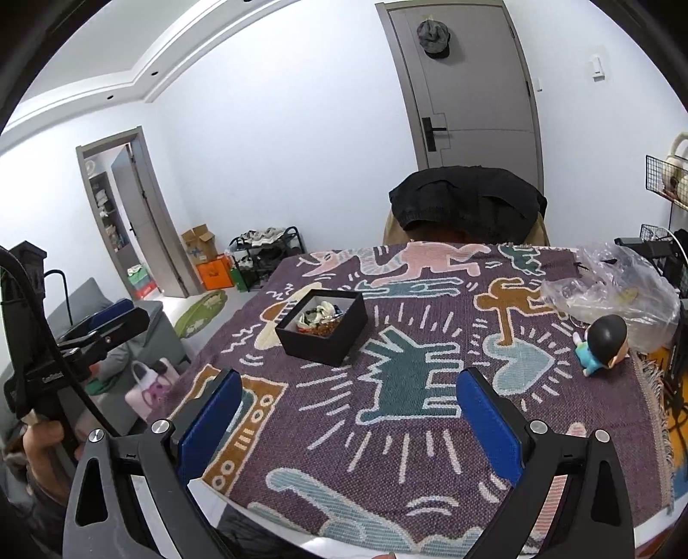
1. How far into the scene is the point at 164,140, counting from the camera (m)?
1.902 meters
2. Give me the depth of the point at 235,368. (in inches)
17.0 inches
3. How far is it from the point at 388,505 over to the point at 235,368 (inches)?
13.4 inches
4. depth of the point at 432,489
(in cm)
20.6 centimeters
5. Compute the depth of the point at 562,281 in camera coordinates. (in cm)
36.3 centimeters
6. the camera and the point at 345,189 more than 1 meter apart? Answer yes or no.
yes
